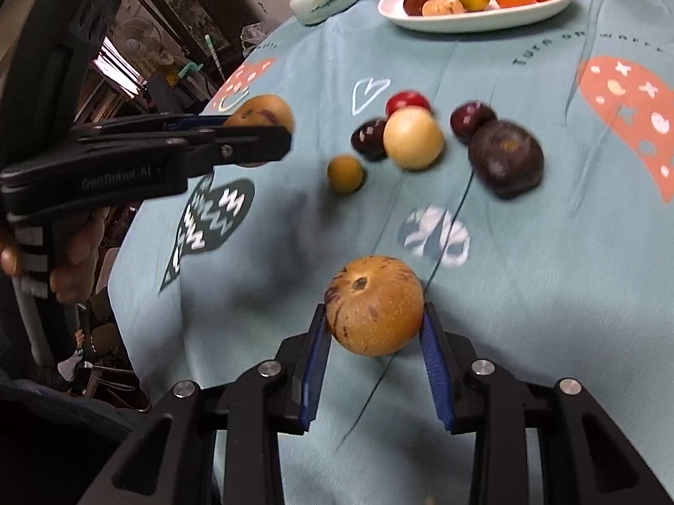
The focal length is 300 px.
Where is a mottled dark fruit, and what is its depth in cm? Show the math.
Location: (369, 136)
Endpoints: (368, 120), (368, 160)
Size in the image = 160 − 120 = 40 px
True size ≈ 2.8 cm
Distance = focal length × true size ÷ size in the image = 300 × 2.8 ÷ 40 = 21.0 cm
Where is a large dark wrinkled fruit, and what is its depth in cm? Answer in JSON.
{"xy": [506, 156], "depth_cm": 14.5}
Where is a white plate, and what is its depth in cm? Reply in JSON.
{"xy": [495, 18], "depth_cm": 19.8}
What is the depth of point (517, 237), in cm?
14.4
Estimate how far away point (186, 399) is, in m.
0.057
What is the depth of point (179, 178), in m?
0.082
